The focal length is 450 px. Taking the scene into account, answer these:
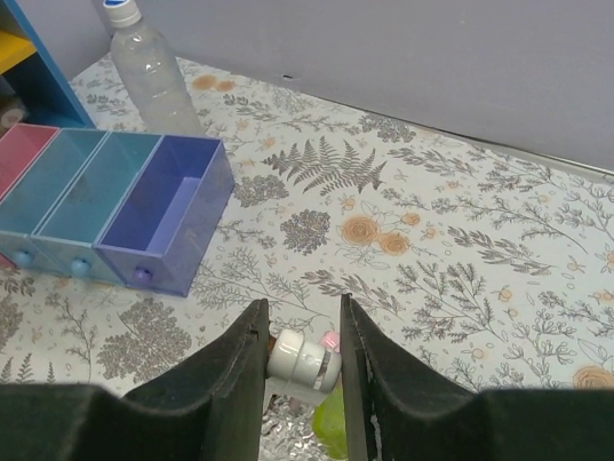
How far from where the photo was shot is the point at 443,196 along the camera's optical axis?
0.509m

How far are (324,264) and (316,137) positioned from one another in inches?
7.97

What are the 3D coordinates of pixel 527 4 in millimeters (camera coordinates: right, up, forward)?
(217, 222, 447)

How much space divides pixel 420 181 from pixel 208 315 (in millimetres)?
283

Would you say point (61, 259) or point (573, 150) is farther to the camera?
point (573, 150)

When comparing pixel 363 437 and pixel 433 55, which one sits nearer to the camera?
pixel 363 437

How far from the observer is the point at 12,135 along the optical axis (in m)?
0.580

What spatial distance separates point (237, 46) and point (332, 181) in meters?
0.305

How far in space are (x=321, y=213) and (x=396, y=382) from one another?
0.440m

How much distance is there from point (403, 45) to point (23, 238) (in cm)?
47.5

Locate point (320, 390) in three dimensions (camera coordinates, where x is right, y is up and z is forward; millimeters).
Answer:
(4, -47, 129)

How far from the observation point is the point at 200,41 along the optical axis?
73.8cm

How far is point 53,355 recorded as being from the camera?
17.69 inches

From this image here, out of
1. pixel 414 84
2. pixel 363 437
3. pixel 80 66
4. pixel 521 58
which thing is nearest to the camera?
pixel 363 437

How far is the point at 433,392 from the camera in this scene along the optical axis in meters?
0.074

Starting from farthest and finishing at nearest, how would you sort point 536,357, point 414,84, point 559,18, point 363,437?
point 414,84 → point 559,18 → point 536,357 → point 363,437

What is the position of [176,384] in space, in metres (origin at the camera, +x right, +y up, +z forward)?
(-0.023, -0.027, 0.078)

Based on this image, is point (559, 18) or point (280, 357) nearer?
point (280, 357)

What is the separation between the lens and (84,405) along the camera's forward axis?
0.109ft

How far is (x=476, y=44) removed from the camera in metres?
0.502

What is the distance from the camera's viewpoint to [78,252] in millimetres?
448

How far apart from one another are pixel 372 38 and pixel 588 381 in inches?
17.51

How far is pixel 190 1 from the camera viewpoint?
689 mm
